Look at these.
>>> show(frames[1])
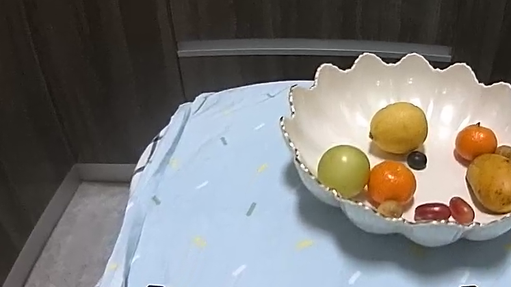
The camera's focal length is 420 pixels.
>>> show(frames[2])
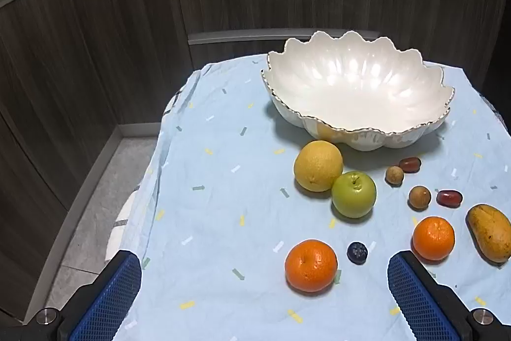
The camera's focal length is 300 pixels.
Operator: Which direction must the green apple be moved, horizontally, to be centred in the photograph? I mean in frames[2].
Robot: Left.
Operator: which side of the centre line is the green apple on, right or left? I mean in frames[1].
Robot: Right.
